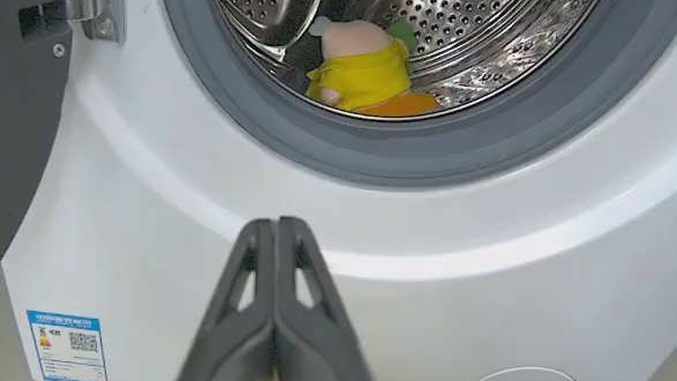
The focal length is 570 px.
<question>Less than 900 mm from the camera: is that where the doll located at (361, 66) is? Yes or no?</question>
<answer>Yes.</answer>
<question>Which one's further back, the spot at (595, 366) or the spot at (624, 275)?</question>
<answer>spot at (595, 366)</answer>
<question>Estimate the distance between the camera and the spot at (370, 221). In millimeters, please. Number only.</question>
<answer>462</answer>
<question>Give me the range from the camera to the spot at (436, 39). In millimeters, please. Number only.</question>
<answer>774</answer>
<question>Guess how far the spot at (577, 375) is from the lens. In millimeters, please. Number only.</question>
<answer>553</answer>
